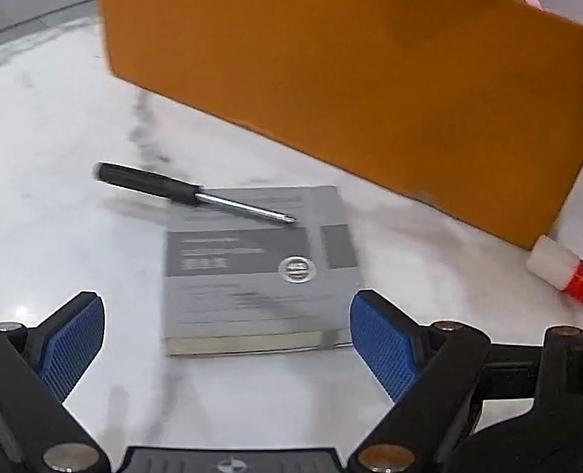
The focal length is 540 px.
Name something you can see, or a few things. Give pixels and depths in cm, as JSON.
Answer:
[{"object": "grey booklet", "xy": [255, 268], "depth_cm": 21.7}]

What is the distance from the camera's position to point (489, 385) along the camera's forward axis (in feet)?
0.312

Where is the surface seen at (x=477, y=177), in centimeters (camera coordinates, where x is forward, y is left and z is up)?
(24.6, -9.0, 2.6)

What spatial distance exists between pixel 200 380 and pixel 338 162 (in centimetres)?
14.2

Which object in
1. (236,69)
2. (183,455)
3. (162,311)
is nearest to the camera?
(183,455)

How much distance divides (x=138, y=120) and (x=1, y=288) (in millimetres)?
135

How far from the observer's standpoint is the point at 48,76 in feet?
1.092

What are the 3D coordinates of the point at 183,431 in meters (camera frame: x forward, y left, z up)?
(0.182, 0.037, -0.071)

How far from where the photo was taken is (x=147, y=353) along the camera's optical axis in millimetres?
203

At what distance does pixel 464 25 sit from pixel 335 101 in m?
0.080

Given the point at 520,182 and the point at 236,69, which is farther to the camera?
the point at 236,69

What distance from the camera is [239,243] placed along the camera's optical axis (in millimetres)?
225

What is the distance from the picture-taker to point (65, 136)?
28.9cm

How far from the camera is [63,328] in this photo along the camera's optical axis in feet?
0.364

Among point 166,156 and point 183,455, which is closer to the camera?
point 183,455

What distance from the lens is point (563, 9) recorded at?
345 mm

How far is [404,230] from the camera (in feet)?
0.854

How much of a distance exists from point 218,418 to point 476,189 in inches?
6.23
